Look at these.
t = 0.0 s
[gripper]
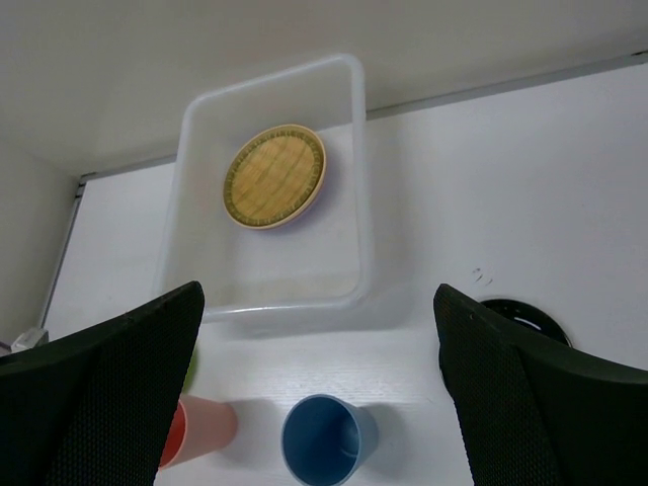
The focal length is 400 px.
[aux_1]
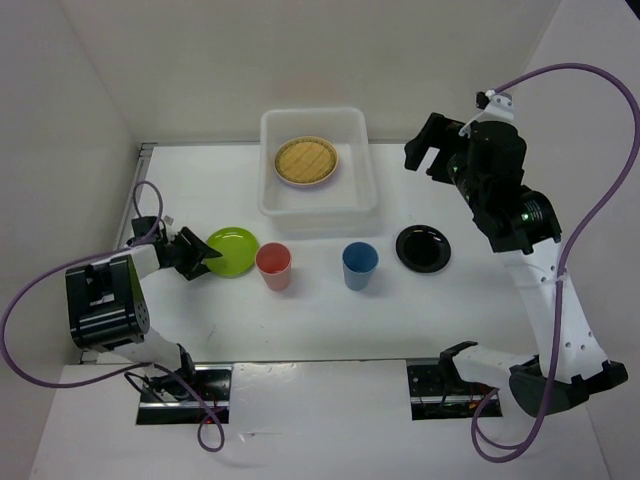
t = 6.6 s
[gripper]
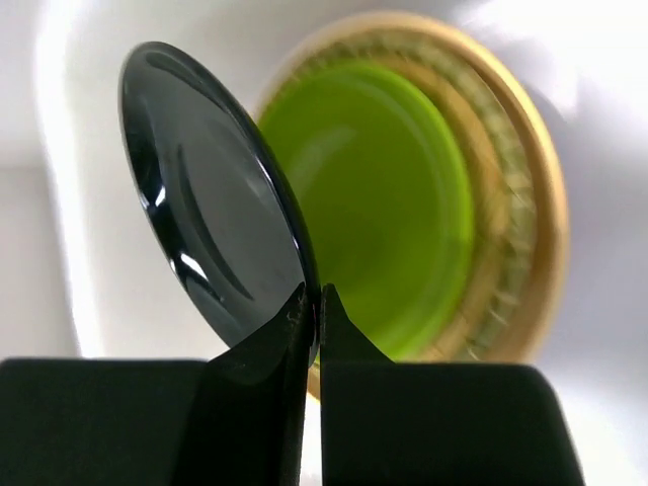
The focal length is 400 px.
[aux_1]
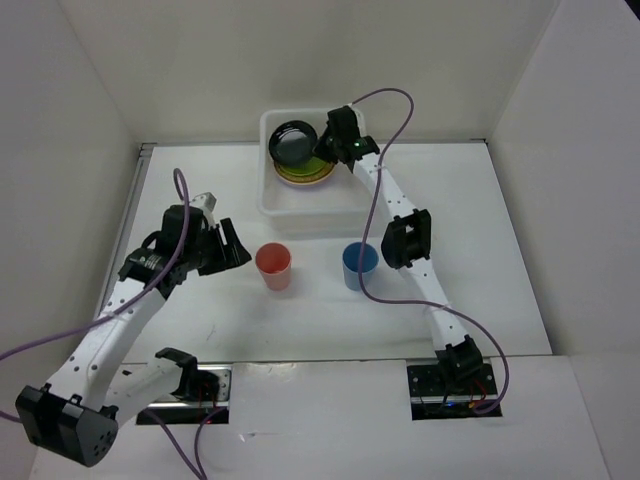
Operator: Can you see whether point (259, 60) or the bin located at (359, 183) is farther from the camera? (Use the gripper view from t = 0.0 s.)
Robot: Point (259, 60)
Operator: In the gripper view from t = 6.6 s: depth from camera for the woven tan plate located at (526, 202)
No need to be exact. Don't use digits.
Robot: Fourteen centimetres
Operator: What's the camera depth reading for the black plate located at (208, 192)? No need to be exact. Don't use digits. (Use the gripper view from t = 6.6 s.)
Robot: Eighteen centimetres
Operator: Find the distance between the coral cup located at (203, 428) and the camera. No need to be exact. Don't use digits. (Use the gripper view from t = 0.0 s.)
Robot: Forty-eight centimetres
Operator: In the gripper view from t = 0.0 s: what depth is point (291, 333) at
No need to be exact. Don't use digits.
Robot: Fifty-nine centimetres
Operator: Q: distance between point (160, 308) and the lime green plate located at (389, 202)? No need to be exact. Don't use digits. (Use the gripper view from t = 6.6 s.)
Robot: Fourteen centimetres
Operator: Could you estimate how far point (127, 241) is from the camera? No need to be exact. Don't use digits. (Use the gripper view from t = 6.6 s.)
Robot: Twenty-two centimetres
